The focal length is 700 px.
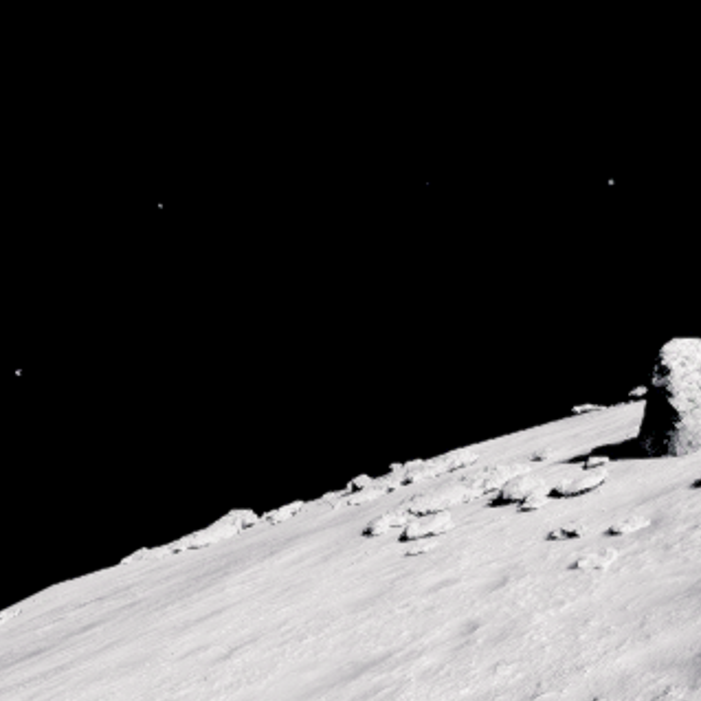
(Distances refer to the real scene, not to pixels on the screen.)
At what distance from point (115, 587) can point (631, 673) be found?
60.2 feet

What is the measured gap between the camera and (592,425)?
74.5 feet

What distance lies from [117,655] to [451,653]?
25.1 ft

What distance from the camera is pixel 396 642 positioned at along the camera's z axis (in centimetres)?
845

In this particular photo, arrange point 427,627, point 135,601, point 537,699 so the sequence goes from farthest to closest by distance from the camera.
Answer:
1. point 135,601
2. point 427,627
3. point 537,699

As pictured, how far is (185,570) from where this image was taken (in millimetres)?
19960

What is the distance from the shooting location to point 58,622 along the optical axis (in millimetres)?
18845

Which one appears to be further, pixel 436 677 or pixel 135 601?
pixel 135 601

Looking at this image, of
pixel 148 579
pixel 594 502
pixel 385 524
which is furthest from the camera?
pixel 148 579

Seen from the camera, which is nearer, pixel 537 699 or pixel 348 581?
pixel 537 699

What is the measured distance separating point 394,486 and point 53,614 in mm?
9857

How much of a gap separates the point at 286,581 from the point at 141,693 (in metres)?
4.02

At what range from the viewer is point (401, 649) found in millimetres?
8158

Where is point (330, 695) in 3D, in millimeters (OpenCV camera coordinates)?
(-163, 3690, 7613)

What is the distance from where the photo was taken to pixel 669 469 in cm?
1205

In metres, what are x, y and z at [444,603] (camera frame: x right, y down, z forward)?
(1.29, 3.35, 9.24)

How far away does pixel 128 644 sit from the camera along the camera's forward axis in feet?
43.8

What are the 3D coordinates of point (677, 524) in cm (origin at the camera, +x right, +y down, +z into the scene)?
(430, 228, 878)

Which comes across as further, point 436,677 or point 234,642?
point 234,642

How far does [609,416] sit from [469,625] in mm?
17721

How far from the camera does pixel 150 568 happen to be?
22.3 meters

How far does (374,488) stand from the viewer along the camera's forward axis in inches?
835

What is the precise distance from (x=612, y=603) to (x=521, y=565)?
2.53 meters
